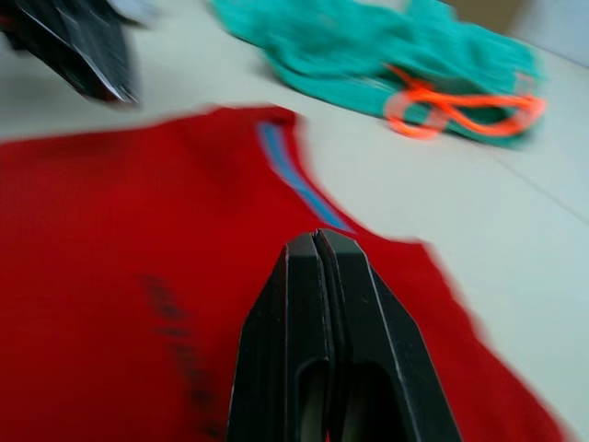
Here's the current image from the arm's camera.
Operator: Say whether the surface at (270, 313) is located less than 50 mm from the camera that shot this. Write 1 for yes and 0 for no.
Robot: 0
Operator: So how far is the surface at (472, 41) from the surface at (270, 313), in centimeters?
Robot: 37.6
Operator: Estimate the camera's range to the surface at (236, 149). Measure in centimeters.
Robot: 20.4
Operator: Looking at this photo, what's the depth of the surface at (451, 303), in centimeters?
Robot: 14.7
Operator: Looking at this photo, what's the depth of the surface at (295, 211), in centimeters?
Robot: 18.4
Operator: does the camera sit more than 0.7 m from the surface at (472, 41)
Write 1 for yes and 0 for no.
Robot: 0
